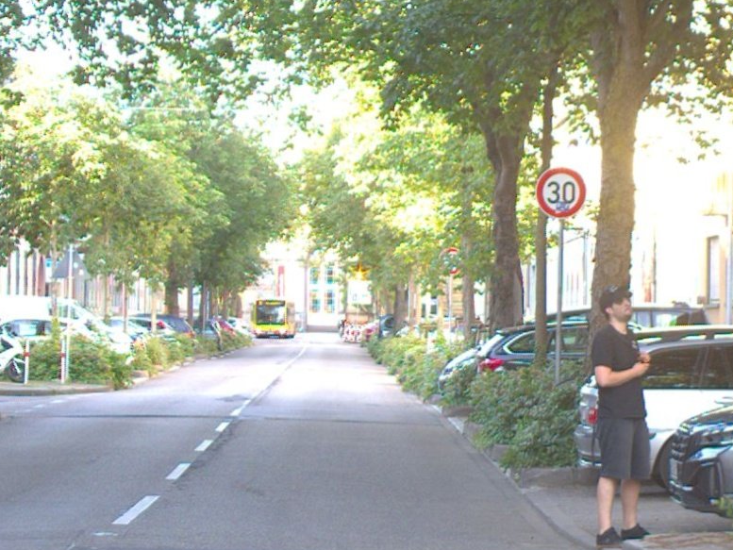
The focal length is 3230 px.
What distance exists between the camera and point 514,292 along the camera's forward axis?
199ft

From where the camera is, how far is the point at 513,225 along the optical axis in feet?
199

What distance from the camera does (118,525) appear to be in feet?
78.4

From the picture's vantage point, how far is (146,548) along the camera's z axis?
21.8 m

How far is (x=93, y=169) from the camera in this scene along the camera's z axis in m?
71.0

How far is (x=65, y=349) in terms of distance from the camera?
69878 mm

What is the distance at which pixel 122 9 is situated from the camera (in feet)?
155

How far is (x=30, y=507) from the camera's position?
87.6ft

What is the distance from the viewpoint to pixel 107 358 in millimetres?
69840
